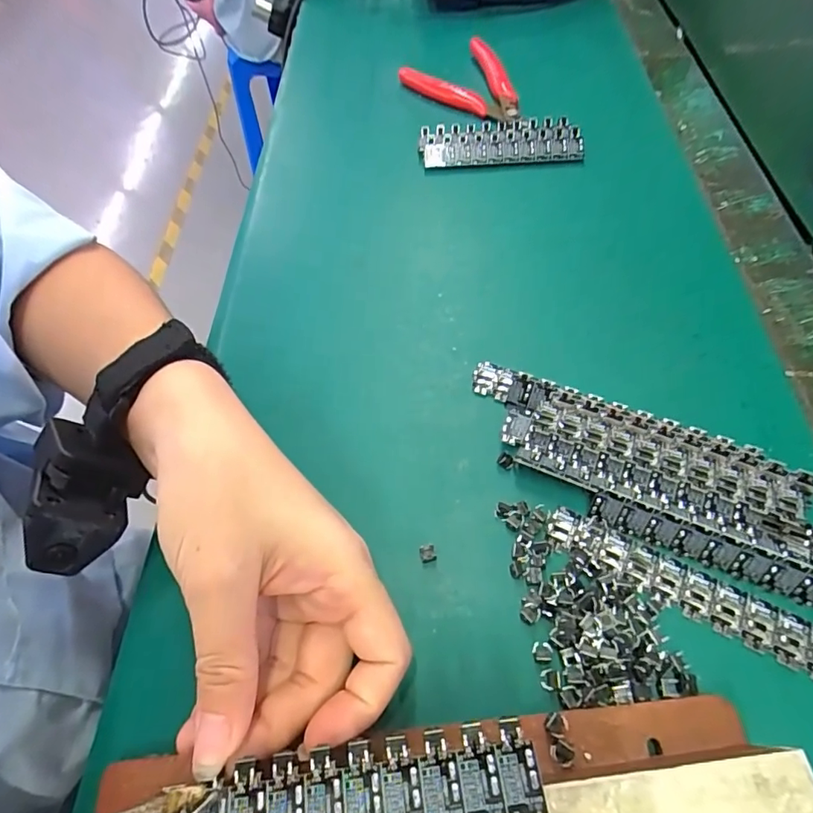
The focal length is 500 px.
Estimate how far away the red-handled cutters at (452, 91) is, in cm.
39.8
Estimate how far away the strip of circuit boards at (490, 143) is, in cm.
35.3
